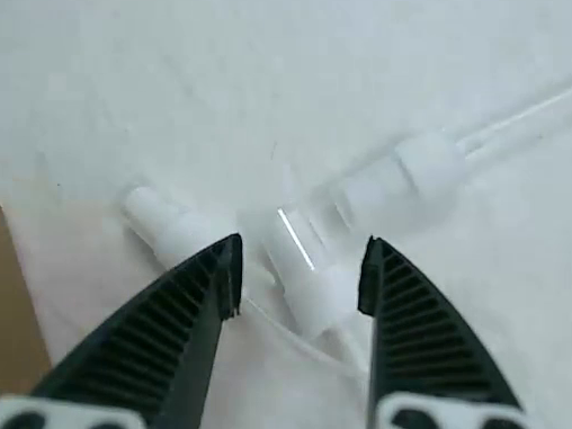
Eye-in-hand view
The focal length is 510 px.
Q1. If I drew a straight line from the tube at pixel <411, 172> to the point at <95, 35>, how long would it be? Roughly is fine. Answer in a sentence.
A1. As the crow flies, the tube at pixel <411, 172> to the point at <95, 35> is 0.15m.

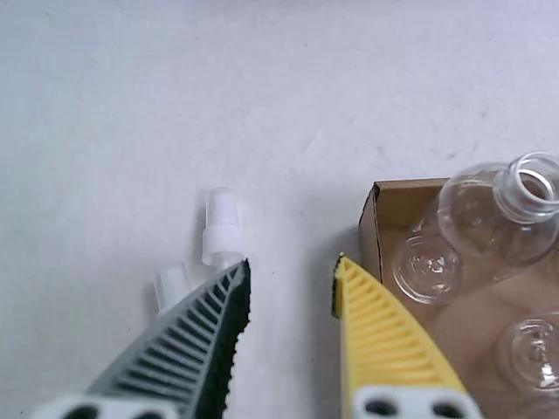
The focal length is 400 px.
Q2. If I drew a straight line from the bottles at pixel <498, 210> to the point at <389, 136>, how long would it be? Roughly is fine. Answer in a sentence.
A2. As the crow flies, the bottles at pixel <498, 210> to the point at <389, 136> is 0.13m.

